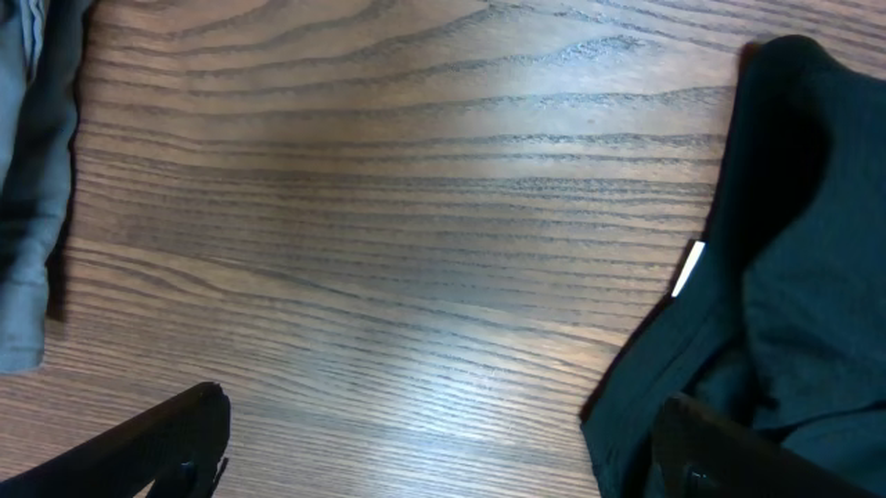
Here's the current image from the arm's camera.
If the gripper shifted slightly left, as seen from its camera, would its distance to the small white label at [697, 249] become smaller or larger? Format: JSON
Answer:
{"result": "larger"}
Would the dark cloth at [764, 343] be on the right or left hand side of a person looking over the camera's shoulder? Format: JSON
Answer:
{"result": "right"}
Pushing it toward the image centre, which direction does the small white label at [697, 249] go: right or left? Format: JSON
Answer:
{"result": "left"}
